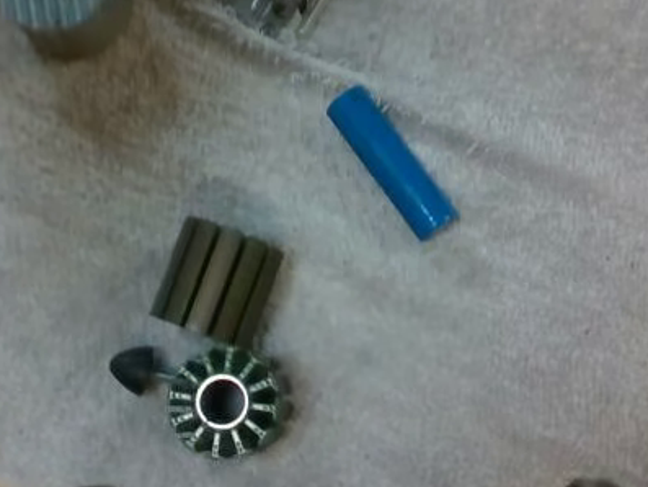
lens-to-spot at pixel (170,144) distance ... 40.6 cm
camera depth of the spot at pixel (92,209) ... 40.5 cm
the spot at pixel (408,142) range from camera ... 39.8 cm
